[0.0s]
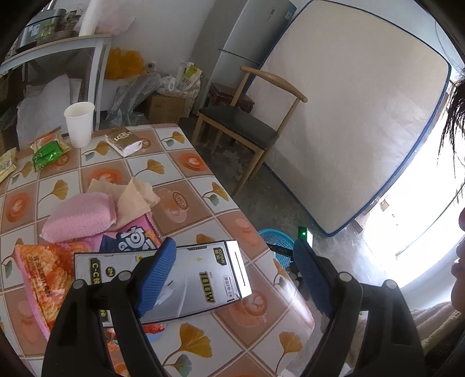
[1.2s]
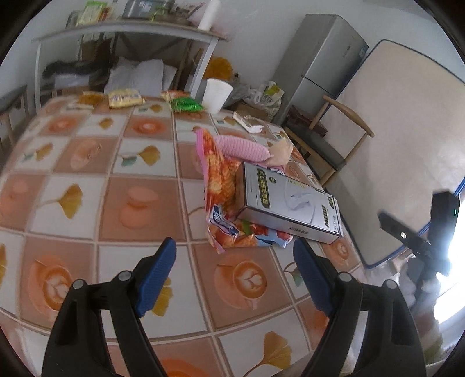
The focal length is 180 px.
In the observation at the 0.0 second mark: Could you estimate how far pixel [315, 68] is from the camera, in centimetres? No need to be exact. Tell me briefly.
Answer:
It's about 101 cm away.
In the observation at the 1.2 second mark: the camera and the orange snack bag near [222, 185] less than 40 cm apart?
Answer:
Yes
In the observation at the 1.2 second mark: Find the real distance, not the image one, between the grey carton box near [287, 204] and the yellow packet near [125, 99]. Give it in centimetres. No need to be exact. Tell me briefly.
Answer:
~40 cm
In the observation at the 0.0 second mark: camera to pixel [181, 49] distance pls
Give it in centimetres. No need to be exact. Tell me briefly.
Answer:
Around 141 cm.
